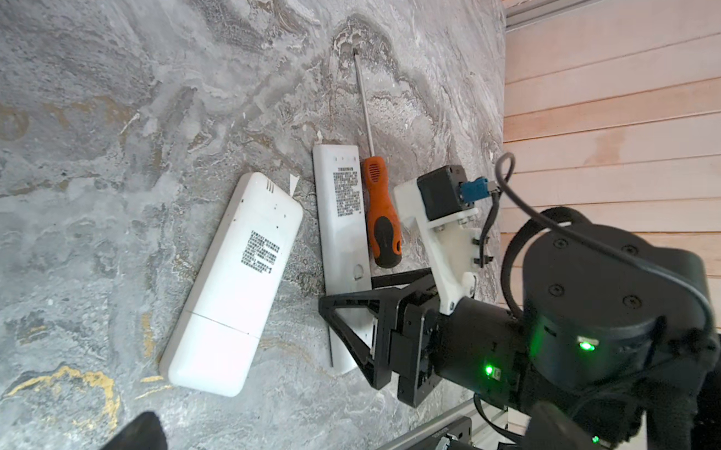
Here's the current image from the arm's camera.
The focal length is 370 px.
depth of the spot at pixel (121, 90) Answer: 7.4 in
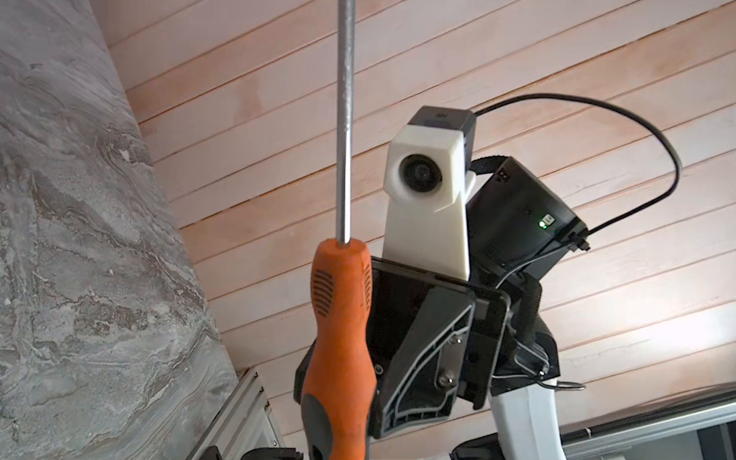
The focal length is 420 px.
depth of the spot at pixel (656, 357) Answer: 29.8 in
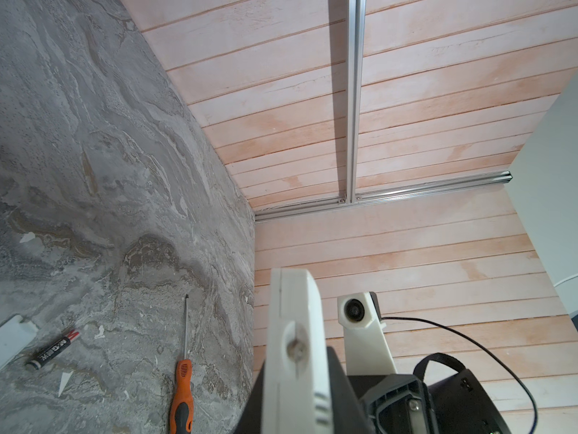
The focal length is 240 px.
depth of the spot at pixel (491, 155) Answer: 31.0 in
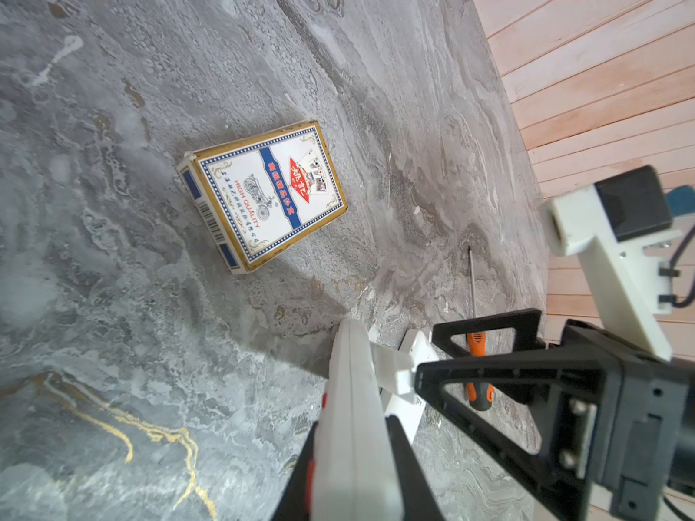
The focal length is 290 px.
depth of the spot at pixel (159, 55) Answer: 5.9 in
